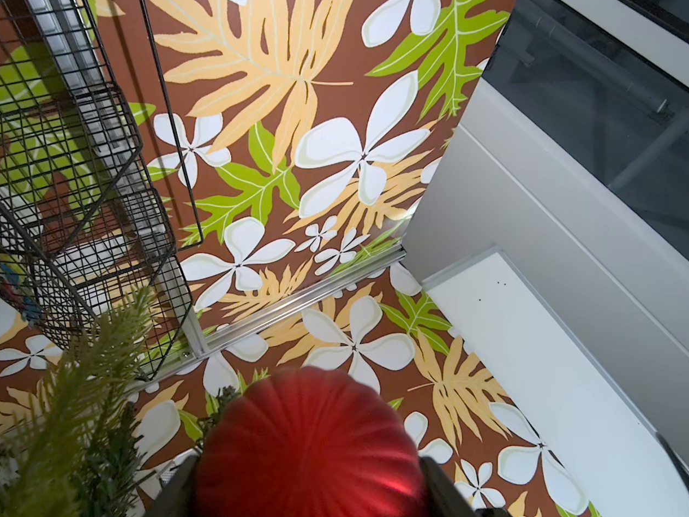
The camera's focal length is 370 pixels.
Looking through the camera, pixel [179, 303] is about 23.3 in away.
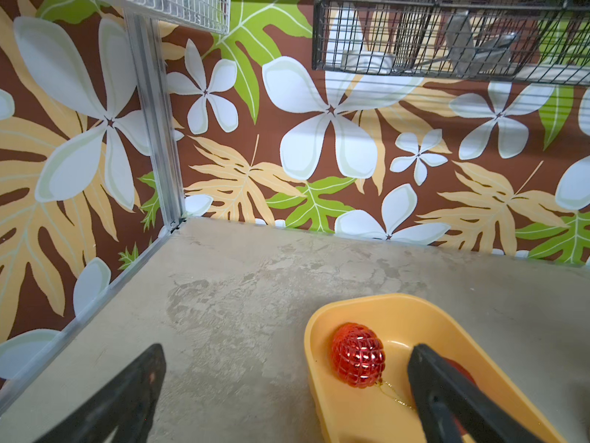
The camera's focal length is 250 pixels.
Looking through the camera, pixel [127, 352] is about 10.8 in away.
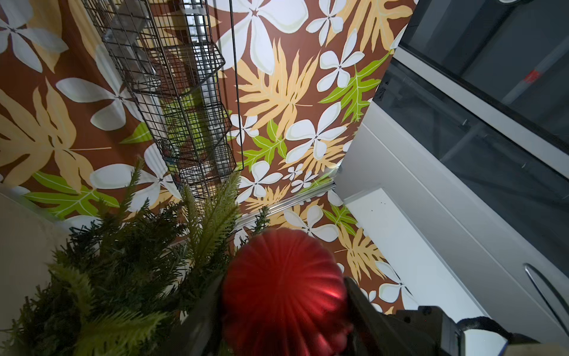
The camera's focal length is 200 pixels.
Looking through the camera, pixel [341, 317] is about 2.7 in away.
